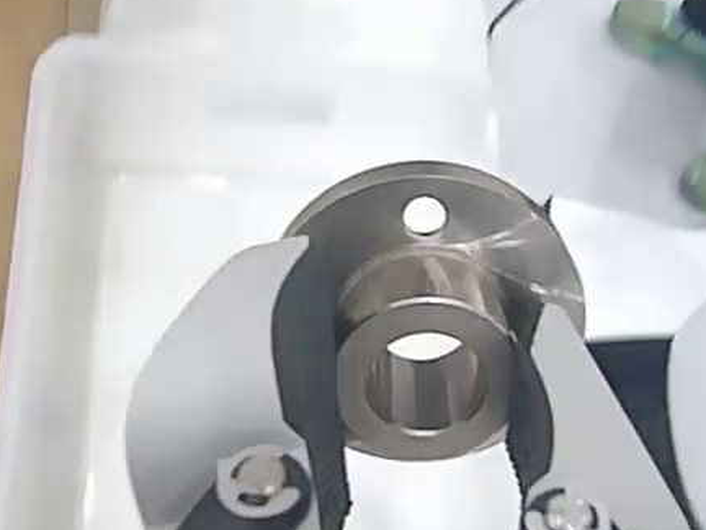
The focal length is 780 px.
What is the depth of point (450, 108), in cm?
36.7
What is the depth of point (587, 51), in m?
1.406
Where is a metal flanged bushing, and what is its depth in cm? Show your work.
Location: (435, 259)
Endpoints: (407, 162), (487, 446)
Size in the image = √((487 − 407)² + (446 − 162)²) = 295 px
Actual size ≈ 5.1 cm
Depth = focal length × actual size ÷ size in the image = 780 × 5.1 ÷ 295 = 13.5 cm
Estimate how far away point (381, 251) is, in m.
0.132
